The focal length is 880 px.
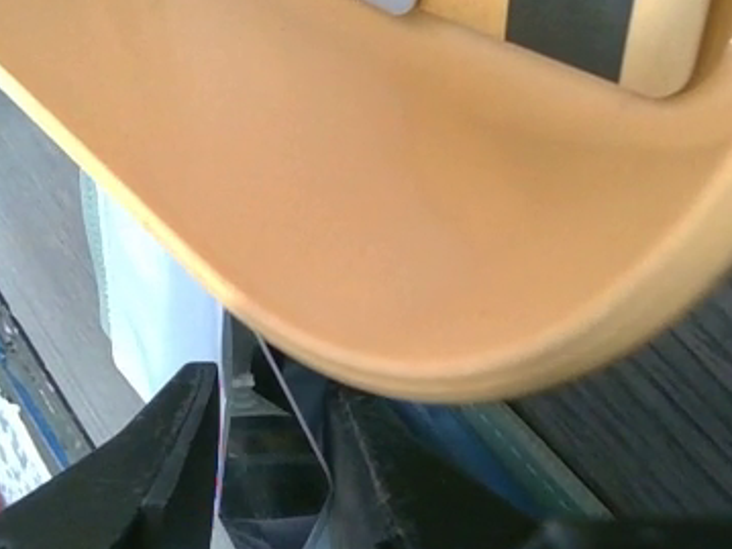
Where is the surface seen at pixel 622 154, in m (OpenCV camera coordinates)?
(0.020, -0.010, 0.072)

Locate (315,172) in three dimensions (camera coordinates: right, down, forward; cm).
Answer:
(-0.4, -0.9, 7.5)

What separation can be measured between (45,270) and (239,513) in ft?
0.516

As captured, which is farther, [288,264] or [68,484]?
[68,484]

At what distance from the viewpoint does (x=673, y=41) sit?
0.233 feet

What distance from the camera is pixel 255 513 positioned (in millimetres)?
172

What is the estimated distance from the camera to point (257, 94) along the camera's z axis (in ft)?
0.278

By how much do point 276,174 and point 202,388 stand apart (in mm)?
61

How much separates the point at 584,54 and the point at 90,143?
4.4 cm

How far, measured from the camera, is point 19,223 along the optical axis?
300 millimetres

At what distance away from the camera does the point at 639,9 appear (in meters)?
0.072

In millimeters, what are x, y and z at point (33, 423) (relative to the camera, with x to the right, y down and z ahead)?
(-167, 74, 428)

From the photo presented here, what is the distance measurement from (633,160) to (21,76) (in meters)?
0.059

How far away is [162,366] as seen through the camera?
0.611ft

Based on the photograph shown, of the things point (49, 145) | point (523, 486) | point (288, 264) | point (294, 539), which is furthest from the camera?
point (49, 145)

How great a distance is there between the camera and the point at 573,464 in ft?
0.380

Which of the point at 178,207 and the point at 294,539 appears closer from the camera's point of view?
the point at 178,207

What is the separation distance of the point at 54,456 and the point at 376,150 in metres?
0.390

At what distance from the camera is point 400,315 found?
0.191 ft

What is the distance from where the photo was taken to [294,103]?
83 millimetres

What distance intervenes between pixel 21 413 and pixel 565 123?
427 millimetres

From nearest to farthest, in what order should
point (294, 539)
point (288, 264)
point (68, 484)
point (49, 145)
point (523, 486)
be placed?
1. point (288, 264)
2. point (68, 484)
3. point (523, 486)
4. point (294, 539)
5. point (49, 145)
